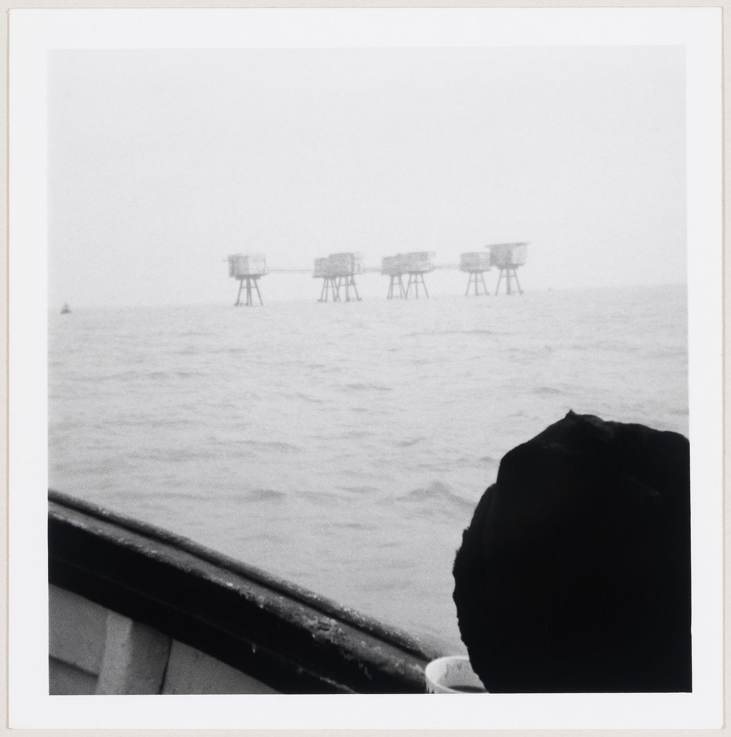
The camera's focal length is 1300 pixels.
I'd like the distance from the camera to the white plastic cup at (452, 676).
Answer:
It's about 160.7 cm away.
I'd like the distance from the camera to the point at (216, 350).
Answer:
It's about 203.3 cm away.
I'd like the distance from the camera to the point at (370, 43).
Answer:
It's about 196.2 cm away.
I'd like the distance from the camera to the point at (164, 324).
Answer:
It's about 202.7 cm away.
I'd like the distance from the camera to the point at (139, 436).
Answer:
It's about 198.8 cm away.
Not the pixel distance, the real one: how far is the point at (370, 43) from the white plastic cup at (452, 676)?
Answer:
About 94.8 cm.
